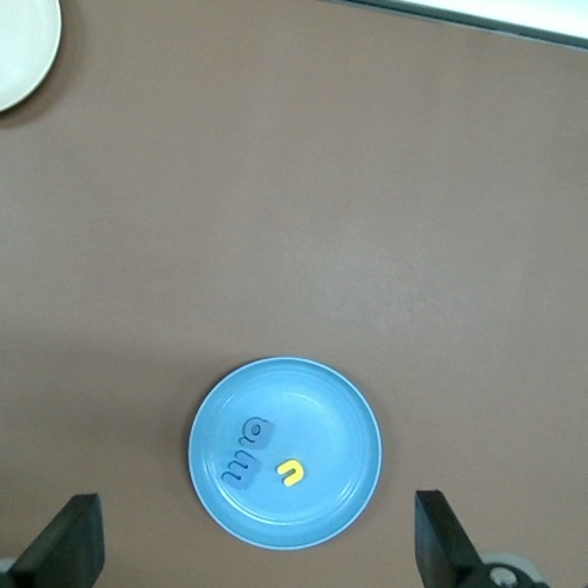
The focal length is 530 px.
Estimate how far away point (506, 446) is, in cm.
56.8
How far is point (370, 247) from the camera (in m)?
0.57
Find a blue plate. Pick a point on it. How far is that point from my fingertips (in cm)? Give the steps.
Where the fingertips would meet: pixel (260, 499), depth ≈ 16.4 cm
Blue plate: pixel (284, 444), depth ≈ 55.7 cm
Forward = object depth - fingertip depth = 55.7 - 16.4 = 39.3 cm
Right of the fingertips ≈ 0.0 cm
Down from the fingertips ≈ 8.5 cm
Straight-line distance = √(forward² + right² + down²) = √(39.3² + 0.0² + 8.5²) = 40.2 cm
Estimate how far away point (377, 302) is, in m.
0.57
